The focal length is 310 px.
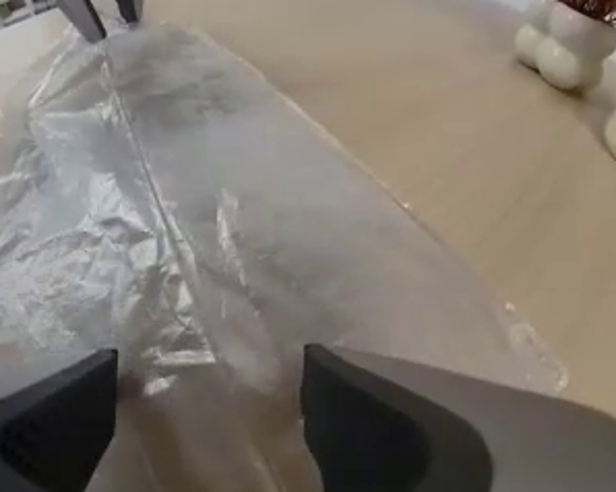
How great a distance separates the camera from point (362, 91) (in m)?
0.230

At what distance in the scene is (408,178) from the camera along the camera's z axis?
17.9 centimetres

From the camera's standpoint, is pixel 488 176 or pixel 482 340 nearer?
pixel 482 340

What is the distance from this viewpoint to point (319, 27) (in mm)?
309

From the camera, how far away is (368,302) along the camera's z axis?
0.134 meters

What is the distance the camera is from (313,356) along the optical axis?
0.298 ft

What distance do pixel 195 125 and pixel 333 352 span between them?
12.6cm

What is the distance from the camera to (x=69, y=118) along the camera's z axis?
0.140 m

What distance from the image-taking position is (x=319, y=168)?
173mm

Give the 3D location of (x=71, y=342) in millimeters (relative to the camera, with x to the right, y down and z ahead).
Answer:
(-84, 40, 94)

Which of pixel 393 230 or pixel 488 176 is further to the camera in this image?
pixel 488 176

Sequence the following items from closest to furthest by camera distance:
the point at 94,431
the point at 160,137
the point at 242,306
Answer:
the point at 94,431, the point at 242,306, the point at 160,137

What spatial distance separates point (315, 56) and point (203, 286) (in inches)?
9.65

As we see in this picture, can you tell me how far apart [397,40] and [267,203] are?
11.60 inches

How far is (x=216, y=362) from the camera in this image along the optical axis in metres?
0.109

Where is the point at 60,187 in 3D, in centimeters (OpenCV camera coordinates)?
(-11.6, -2.5, 11.5)

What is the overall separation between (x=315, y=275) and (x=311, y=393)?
0.054m

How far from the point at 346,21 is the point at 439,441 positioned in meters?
0.412

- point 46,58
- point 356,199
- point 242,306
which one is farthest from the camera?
point 46,58

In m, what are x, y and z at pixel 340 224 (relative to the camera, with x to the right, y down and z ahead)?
(0.016, -0.010, 0.157)

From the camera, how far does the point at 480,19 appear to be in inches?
15.97

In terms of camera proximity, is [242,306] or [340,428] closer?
[340,428]

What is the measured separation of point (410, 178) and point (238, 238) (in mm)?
109
